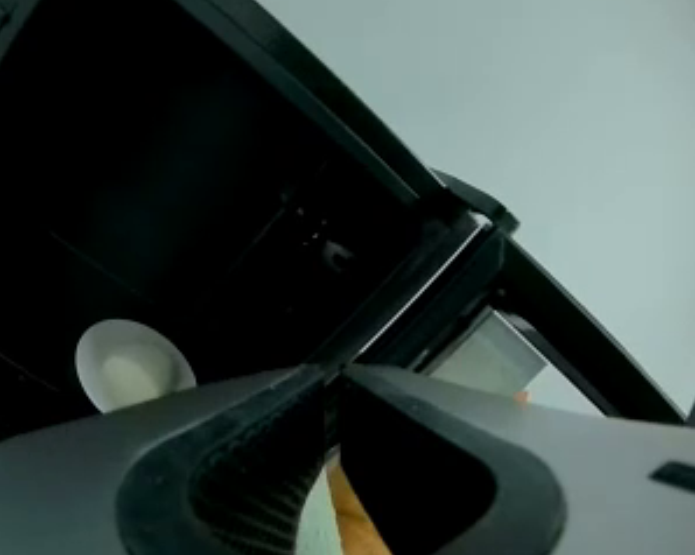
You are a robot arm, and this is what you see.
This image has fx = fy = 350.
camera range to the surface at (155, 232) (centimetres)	48
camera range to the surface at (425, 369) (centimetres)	26
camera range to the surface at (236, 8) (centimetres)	17
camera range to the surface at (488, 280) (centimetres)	23
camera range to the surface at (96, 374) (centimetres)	33
